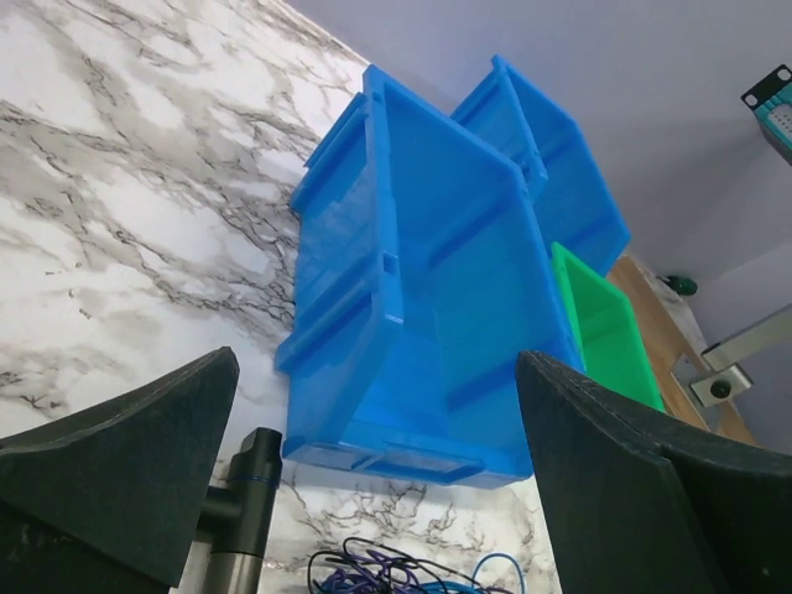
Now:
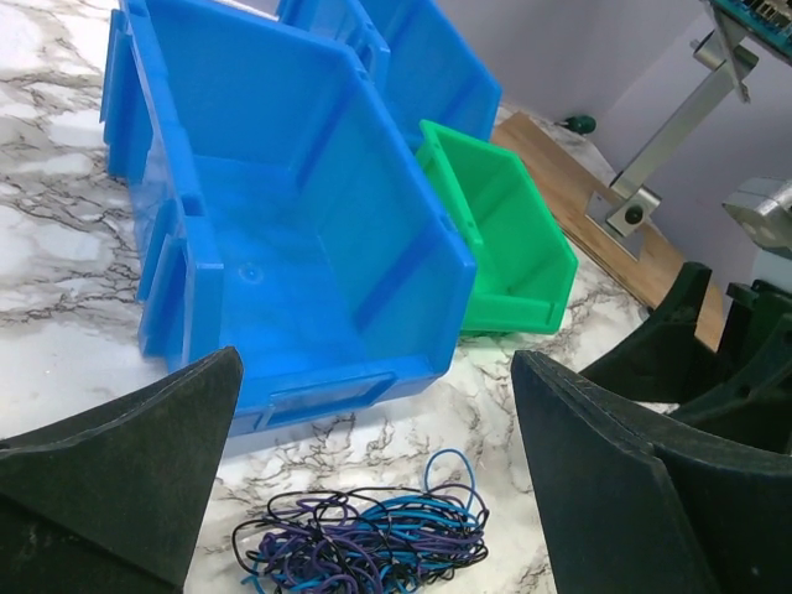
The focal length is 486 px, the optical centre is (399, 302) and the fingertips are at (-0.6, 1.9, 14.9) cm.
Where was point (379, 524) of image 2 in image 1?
out of view
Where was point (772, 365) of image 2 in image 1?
out of view
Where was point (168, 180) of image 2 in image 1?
[357, 234]
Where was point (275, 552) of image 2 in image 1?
[339, 589]
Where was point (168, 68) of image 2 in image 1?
[390, 149]
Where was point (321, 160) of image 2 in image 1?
[460, 250]
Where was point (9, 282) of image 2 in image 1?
[197, 271]
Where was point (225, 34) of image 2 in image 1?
[428, 130]
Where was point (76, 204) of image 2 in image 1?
[260, 224]
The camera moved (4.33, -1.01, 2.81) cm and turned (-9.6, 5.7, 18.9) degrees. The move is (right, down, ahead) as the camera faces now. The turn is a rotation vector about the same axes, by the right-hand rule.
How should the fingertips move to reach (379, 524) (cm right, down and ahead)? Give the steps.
In image 1: out of view, so can't triangulate
Depth by eye ≈ 24.6 cm
Right of the camera = (x − centre x) × depth ÷ focal length = (379 − 399) × 24.6 ÷ 486 = -1.0 cm
Down from the camera = (y − centre y) × depth ÷ focal length = (524 − 302) × 24.6 ÷ 486 = 11.2 cm
From the fingertips = (right, down, depth) − fingertips = (-1.0, 11.2, 24.6) − (-0.6, 1.9, 14.9) = (-0.4, 9.3, 9.7) cm
Between the fingers? no
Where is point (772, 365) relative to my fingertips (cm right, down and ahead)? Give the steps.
In image 1: out of view, so can't triangulate
Depth by eye ≈ 22.6 cm
Right of the camera ≈ 17.6 cm
Down from the camera ≈ 3.0 cm
From the fingertips = (right, down, depth) − fingertips = (17.6, 3.0, 22.6) − (-0.6, 1.9, 14.9) = (18.2, 1.1, 7.7) cm
Between the fingers? no
